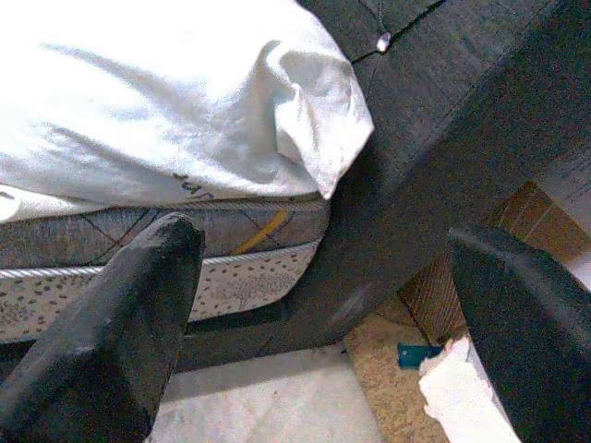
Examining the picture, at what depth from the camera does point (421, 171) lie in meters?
0.370

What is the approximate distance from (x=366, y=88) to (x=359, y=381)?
1.959 ft

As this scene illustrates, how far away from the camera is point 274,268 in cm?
46.4

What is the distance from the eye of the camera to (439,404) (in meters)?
0.741

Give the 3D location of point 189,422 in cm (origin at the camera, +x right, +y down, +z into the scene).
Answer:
(-17.8, 34.3, 63.0)

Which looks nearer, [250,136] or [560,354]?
[560,354]

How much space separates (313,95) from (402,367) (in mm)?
655

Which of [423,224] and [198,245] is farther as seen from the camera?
[423,224]

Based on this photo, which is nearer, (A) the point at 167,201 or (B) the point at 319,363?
(A) the point at 167,201

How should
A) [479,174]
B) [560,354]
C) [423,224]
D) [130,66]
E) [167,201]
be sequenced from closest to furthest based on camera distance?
[560,354] → [130,66] → [167,201] → [479,174] → [423,224]

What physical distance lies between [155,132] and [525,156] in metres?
0.369

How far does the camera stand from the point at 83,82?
0.836 ft

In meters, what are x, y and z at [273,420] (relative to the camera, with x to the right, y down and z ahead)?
(-0.041, 0.367, 0.682)

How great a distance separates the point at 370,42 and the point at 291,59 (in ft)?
0.538

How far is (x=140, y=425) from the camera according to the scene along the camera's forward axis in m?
0.067

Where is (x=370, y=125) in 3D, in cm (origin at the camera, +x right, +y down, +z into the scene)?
(6.5, -8.0, 32.9)

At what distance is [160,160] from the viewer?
0.922 feet

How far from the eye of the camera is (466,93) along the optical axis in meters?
0.314

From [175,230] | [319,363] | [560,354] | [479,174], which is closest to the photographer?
[560,354]

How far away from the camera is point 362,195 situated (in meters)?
0.421

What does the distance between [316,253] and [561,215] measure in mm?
447

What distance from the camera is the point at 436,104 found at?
13.29 inches

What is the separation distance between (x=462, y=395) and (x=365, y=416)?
0.669 feet
